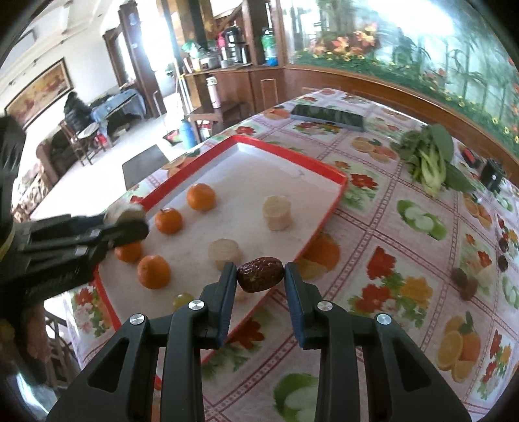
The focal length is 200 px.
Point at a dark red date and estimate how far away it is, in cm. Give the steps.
Pixel: (259, 274)
Edges: (255, 259), (266, 290)
Span in pixels = √((266 - 255)² + (290 - 259)²) = 33 px
Actual span ≈ 2.0 cm
Depth = focal length × actual span / span in pixels = 200 × 2.0 / 33 = 12.1 cm
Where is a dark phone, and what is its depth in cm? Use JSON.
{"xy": [328, 117], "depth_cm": 37.0}
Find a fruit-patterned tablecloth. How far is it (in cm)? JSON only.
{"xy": [389, 260], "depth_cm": 17.5}
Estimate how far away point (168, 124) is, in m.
2.52
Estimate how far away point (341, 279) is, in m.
0.17
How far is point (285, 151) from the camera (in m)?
0.27
